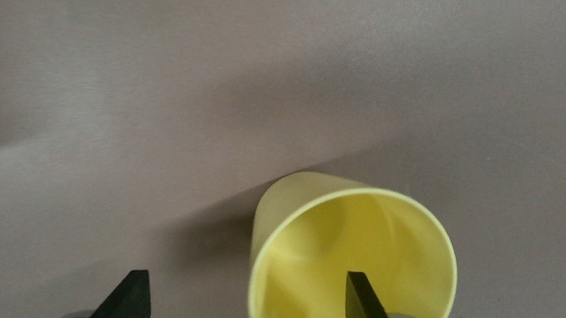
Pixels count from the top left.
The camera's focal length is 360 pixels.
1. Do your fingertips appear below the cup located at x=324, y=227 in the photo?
yes
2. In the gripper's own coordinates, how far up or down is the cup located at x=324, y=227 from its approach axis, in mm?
21 millimeters up
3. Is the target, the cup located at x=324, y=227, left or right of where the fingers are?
right
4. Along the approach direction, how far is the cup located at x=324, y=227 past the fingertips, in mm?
40 millimeters
